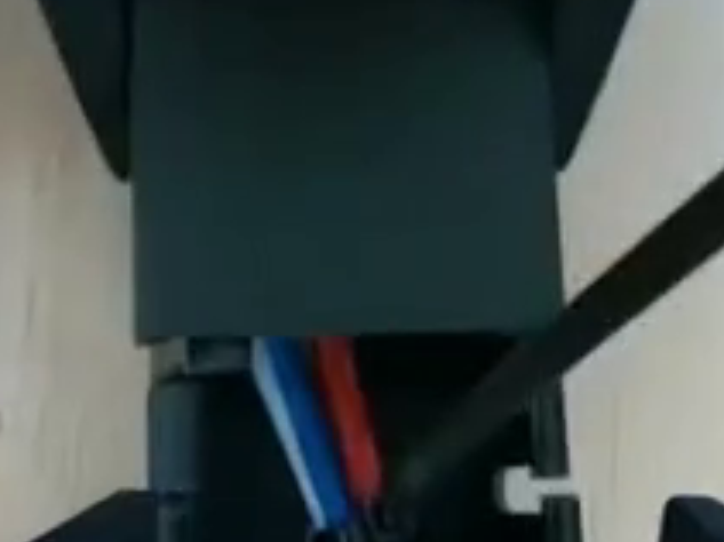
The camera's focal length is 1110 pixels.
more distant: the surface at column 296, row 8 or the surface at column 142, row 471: surface at column 142, row 471
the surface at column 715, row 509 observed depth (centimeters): 10.3
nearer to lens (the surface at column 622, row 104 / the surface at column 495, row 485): surface at column 495, row 485
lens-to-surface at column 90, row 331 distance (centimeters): 17.1
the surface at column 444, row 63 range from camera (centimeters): 13.5
